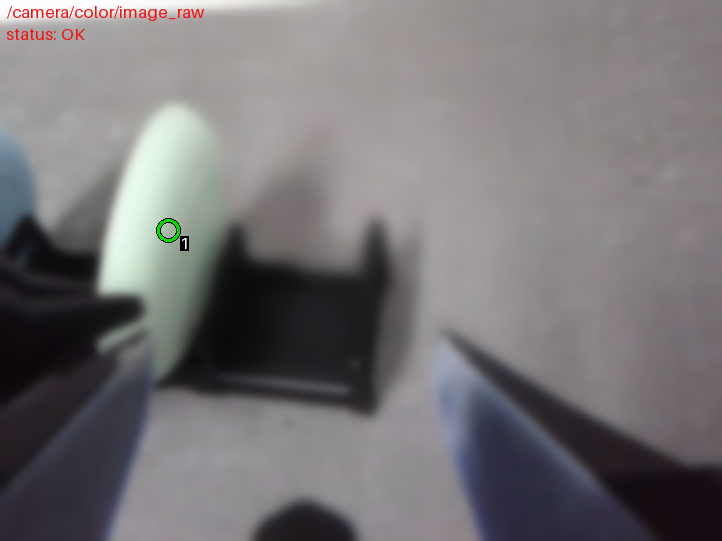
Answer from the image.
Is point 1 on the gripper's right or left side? left
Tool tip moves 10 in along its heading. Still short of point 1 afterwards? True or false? false
